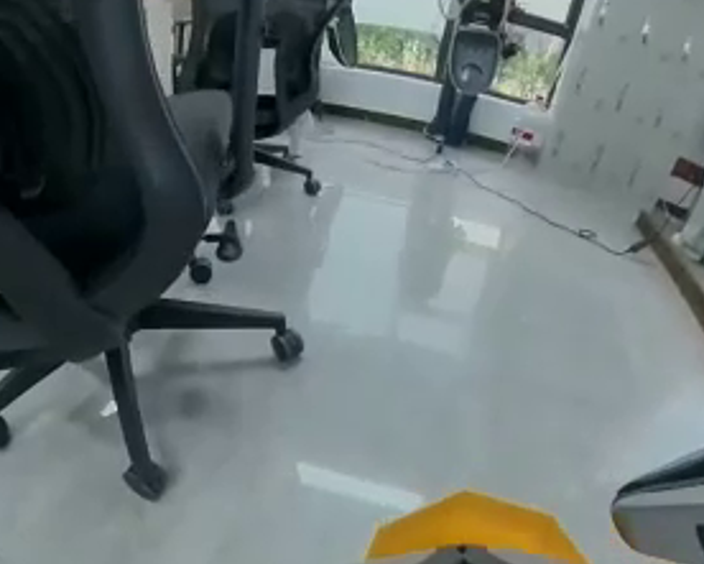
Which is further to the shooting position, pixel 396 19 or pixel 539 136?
pixel 396 19

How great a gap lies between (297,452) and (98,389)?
45.1 cm

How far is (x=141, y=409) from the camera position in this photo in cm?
71.2

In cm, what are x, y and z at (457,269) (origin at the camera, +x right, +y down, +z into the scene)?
(34.3, -4.9, 124.4)

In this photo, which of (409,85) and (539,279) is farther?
(409,85)

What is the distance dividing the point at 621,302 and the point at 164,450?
56.86 inches

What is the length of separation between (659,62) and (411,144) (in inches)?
67.63

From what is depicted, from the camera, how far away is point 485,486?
59.2 cm

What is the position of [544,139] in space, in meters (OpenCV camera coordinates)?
(1.294, -1.065, 2.485)

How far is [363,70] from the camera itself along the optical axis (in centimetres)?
308.3

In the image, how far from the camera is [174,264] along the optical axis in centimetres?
43.5

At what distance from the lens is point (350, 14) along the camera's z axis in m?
2.40

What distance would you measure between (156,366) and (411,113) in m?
2.82

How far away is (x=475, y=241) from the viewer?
4.737 feet

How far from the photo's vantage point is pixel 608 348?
0.96 m

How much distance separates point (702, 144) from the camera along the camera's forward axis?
2179 mm

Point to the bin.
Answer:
(480, 529)

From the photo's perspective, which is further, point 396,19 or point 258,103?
point 396,19
